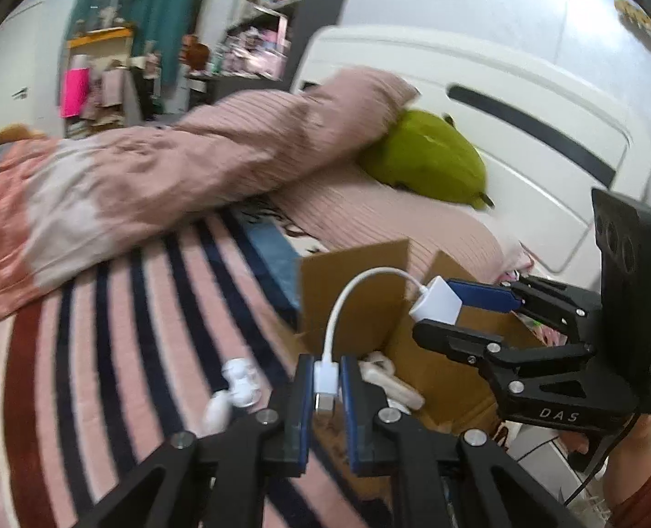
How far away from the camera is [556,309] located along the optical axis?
13.0 centimetres

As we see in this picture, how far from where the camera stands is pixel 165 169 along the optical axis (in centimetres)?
40.1

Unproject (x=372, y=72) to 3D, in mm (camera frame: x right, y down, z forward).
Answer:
(103, -436, 521)

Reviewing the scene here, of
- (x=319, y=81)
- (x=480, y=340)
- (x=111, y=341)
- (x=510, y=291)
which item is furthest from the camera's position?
(x=319, y=81)

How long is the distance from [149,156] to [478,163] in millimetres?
700

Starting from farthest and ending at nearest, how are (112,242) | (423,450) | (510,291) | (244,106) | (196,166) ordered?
(244,106) → (196,166) → (112,242) → (510,291) → (423,450)

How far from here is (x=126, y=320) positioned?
12.18 inches

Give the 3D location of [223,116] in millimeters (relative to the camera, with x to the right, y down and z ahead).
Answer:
(-191, -284, 457)

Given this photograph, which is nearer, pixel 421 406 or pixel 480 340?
pixel 480 340

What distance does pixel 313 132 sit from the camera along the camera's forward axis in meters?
0.523

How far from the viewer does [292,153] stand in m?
0.523

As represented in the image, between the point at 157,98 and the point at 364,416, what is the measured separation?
272.8 cm

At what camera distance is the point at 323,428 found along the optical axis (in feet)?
0.781

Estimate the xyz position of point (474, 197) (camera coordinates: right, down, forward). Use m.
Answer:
(0.353, -0.164, 0.590)

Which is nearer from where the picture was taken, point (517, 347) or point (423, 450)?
point (423, 450)

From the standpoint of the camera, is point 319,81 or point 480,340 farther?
point 319,81

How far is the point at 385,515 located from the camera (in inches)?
7.51

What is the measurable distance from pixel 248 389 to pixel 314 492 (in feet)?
0.427

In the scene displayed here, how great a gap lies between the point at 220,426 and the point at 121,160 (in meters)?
0.452

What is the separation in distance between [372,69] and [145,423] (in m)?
0.746

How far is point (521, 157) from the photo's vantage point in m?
0.544

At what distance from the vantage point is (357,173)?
67.5 centimetres

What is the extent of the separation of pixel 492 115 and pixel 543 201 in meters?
0.263
